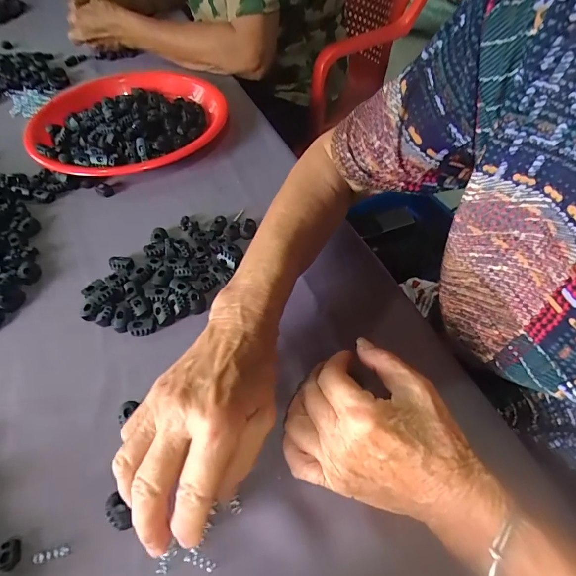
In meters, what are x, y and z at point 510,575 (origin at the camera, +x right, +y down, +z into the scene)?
(0.113, 0.147, 0.189)

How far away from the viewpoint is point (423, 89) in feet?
0.770

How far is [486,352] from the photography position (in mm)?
276

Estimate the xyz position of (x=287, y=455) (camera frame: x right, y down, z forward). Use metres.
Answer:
(0.000, 0.110, 0.244)

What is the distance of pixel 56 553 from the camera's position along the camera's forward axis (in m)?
0.225

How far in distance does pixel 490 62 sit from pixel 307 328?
0.727 feet

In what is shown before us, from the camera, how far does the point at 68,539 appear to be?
9.03 inches

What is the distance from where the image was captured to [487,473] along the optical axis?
208mm

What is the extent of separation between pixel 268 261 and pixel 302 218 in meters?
0.052

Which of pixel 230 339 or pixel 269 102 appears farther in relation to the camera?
pixel 269 102

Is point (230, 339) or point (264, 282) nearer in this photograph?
point (230, 339)

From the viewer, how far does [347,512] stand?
233 millimetres

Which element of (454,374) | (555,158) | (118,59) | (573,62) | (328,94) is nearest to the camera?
(573,62)

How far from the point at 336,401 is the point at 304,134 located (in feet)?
2.267

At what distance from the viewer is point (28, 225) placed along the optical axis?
0.394 metres

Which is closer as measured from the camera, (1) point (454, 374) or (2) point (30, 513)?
(2) point (30, 513)

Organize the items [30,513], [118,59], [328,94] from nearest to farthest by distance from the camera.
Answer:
1. [30,513]
2. [118,59]
3. [328,94]

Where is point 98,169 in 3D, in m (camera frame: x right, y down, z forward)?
(-0.216, -0.134, 0.422)

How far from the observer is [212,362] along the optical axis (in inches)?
8.74

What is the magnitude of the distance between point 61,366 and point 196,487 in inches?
6.99

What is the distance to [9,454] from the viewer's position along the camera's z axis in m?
0.264

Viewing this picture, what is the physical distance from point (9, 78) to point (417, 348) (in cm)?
72.4
